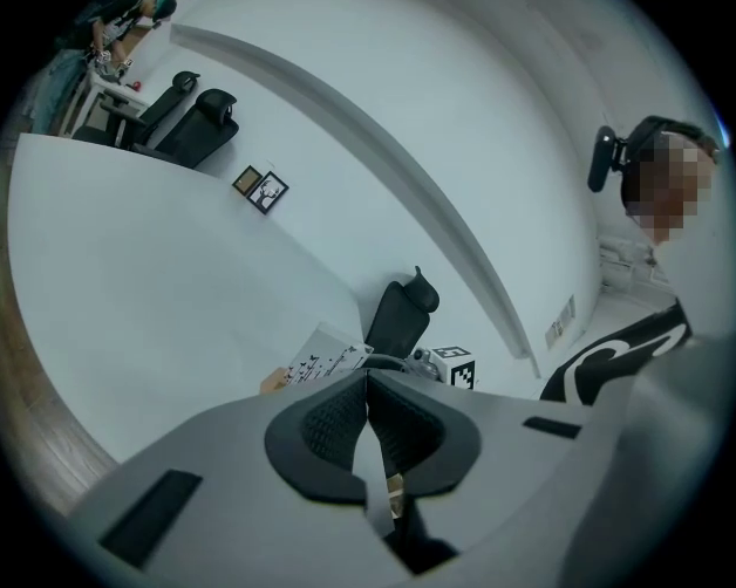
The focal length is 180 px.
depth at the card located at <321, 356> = 21 centimetres.
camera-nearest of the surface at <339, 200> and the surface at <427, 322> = The surface at <339, 200>.
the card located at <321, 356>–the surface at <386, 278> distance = 85 centimetres.
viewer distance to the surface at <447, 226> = 95 centimetres.
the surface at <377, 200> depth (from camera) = 88 centimetres.
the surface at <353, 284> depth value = 101 centimetres.
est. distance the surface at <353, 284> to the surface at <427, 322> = 52 centimetres.
